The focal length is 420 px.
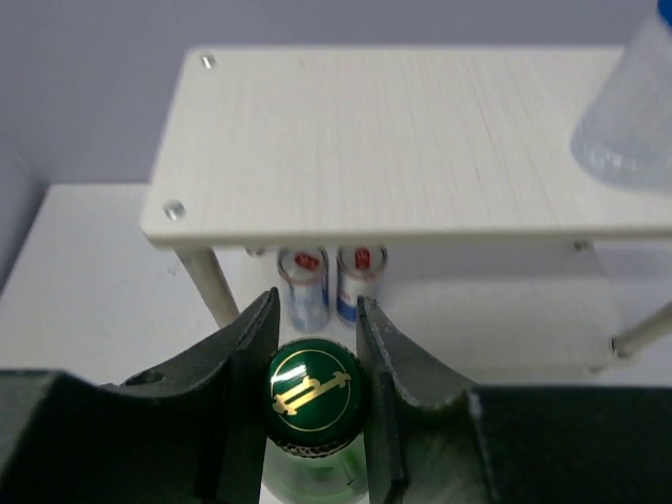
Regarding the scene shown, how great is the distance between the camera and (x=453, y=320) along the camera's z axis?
0.53 metres

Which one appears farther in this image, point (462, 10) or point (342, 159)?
point (462, 10)

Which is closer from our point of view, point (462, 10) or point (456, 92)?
point (456, 92)

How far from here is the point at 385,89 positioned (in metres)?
0.33

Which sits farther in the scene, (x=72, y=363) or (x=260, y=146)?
(x=72, y=363)

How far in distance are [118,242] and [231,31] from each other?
36.8 cm

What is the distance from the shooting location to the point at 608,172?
28.1 cm

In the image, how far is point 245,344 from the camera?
94 millimetres

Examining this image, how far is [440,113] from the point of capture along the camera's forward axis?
0.32 metres

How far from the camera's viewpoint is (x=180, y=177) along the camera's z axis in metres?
0.28

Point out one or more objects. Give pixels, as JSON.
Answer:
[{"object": "green glass bottle", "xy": [314, 393]}]

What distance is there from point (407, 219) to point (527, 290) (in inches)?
14.44

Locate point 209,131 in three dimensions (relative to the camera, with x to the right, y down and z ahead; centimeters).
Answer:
(-9.2, -8.8, 30.5)

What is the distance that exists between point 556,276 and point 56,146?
0.78 meters

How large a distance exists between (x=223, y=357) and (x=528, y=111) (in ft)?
1.05

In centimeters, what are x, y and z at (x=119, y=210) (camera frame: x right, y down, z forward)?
(-36.4, -7.0, 69.9)

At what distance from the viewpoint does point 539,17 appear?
518 millimetres

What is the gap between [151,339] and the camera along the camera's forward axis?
0.58 meters
